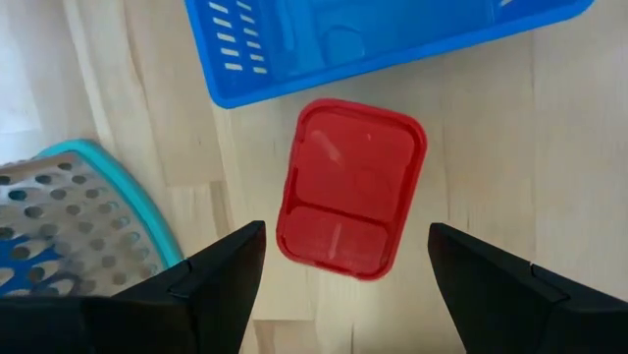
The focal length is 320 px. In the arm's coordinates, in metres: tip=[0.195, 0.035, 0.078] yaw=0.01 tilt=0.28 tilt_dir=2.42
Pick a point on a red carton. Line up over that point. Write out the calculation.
Red carton: pixel (350, 186)
Where the gripper would land: (349, 227)
Gap right in the image: about 0.000 m
Gap up in the image: about 0.015 m
Image right, in the arm's axes = (cos(yaw), sin(yaw)) = (cos(0.01), sin(0.01)) = (1.000, 0.010)
Image up, in the arm's axes = (-sin(yaw), cos(yaw)) = (-0.010, 1.000)
Move = gap right * image right + gap up * image up = 0.000 * (1.000, 0.010) + 0.015 * (-0.010, 1.000) = (0.000, 0.015) m
New position = tip + move = (0.195, 0.035) + (0.000, 0.015) = (0.195, 0.050) m
Distance to move = sqrt(0.000^2 + 0.015^2) = 0.015 m
Lined up before moving (within 0.02 m)? 0.015 < 0.02, so yes
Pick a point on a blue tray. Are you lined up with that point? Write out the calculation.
Blue tray: pixel (392, 39)
Where the gripper would land: (349, 227)
Gap right in the image: about 0.015 m
Gap up in the image: about 0.085 m
Image right, in the arm's axes = (cos(yaw), sin(yaw)) = (cos(0.01), sin(0.01)) = (1.000, 0.010)
Image up, in the arm's axes = (-sin(yaw), cos(yaw)) = (-0.010, 1.000)
Move = gap right * image right + gap up * image up = 0.015 * (1.000, 0.010) + 0.085 * (-0.010, 1.000) = (0.014, 0.085) m
New position = tip + move = (0.195, 0.035) + (0.014, 0.085) = (0.209, 0.120) m
Distance to move = sqrt(0.014^2 + 0.085^2) = 0.086 m
Lined up (within 0.02 m)? 0.086 >= 0.02, so no
